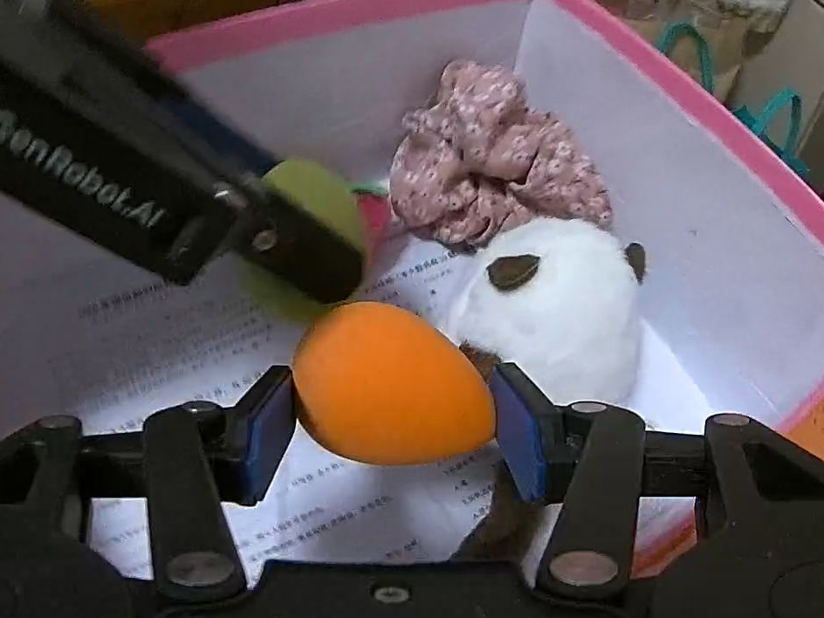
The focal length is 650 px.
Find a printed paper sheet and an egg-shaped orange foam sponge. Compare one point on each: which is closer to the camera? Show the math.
Printed paper sheet: at (191, 338), depth: about 25.6 cm
Egg-shaped orange foam sponge: at (392, 383), depth: about 13.3 cm
Compare the depths: 13.3 < 25.6
Closer: egg-shaped orange foam sponge
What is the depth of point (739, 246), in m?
0.214
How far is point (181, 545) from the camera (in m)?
0.060
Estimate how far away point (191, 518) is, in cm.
6.6
